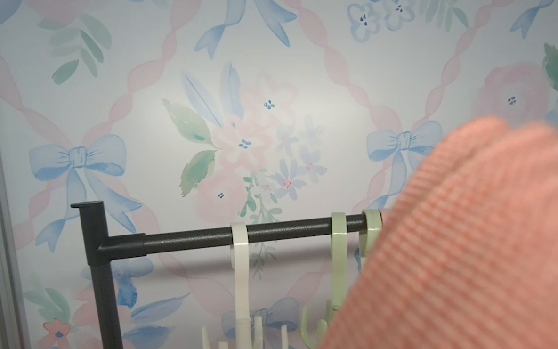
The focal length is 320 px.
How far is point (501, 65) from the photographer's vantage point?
24.16 inches

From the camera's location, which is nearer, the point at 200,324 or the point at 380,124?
the point at 200,324

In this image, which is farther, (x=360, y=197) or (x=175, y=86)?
(x=360, y=197)

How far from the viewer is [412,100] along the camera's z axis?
0.590 meters

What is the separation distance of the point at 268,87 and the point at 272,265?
11.22 inches

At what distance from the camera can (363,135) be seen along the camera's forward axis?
22.67 inches

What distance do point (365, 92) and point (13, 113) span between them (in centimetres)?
56.0

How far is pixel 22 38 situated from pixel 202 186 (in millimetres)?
327

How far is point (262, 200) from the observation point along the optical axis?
0.544 meters

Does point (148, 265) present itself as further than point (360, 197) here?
No

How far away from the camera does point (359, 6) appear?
0.570 meters

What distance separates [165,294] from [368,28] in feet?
1.787

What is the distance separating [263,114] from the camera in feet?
1.779

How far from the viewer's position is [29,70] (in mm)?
464

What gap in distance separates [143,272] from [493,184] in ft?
1.769

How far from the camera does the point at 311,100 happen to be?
0.558m

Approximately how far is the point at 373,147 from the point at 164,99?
36.4 centimetres

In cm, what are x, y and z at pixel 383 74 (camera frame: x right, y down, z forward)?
(17.8, -15.8, 58.0)

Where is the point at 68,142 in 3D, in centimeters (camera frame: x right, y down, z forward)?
(-32.8, -4.4, 47.8)

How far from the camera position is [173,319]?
1.684ft

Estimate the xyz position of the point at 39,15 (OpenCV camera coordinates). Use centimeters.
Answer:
(-35.3, -21.6, 46.7)
